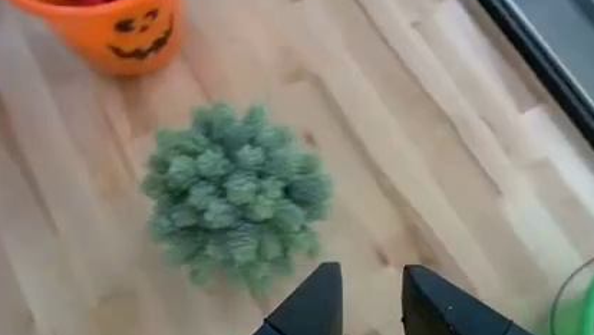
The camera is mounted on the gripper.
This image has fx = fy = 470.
How far is it, along the gripper's heading, from the fingertips to the orange bucket at (x=122, y=33) (inches)? Number only.
13.4
Would you say the orange bucket at (x=122, y=33) is left or right of the gripper?
left
vertical offset, wrist-cam image, gripper line to the orange bucket at (x=122, y=33)
Measure in inches. Number only. Positive means down.
-2.2
